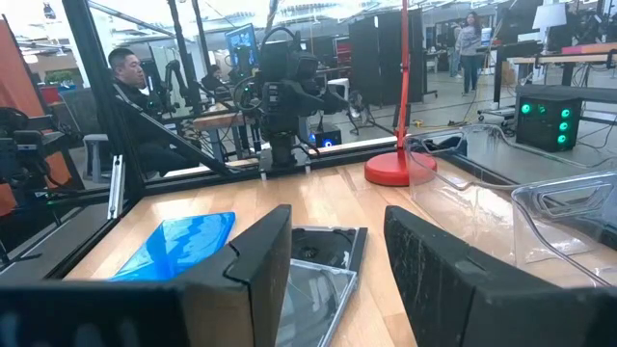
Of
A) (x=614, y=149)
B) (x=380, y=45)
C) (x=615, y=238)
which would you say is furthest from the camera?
(x=380, y=45)

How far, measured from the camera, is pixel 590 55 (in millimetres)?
2623

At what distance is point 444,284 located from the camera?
0.220 feet

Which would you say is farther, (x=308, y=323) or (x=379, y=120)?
(x=379, y=120)

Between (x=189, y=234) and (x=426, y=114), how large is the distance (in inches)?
187.61

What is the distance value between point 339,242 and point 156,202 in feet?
1.50

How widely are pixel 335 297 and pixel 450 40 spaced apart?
209.00 inches

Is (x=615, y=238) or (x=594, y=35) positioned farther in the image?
(x=594, y=35)

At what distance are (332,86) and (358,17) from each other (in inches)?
179.68

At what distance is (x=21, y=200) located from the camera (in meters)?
0.74

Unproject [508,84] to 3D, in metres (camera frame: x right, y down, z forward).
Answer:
(2.686, -1.187, 4.126)

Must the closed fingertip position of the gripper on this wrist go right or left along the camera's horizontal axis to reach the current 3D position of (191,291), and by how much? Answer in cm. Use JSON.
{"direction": "left", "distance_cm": 2.5}

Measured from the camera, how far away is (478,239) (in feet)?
1.28

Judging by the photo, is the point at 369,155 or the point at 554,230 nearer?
the point at 554,230

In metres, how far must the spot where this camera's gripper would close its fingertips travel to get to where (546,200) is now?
0.30

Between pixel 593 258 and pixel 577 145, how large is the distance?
355.4cm

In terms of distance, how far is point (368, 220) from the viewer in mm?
501

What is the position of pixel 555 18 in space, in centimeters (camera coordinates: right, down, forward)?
(256.1, -159.1, 318.2)

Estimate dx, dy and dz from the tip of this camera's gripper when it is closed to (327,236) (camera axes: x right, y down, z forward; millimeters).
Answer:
(20, 75, 354)

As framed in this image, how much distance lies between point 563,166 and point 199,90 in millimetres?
3001

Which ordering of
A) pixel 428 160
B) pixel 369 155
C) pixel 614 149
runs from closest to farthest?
1. pixel 428 160
2. pixel 369 155
3. pixel 614 149

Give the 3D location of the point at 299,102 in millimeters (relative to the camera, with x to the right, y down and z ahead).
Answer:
(-14, -130, 576)

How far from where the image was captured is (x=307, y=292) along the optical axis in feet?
1.15

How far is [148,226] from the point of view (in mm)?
577

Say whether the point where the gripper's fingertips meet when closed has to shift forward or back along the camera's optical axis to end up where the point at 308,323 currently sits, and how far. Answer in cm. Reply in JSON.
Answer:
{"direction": "forward", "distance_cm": 19.8}

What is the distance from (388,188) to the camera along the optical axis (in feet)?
1.99

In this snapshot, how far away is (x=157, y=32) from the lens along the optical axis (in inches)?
130.77
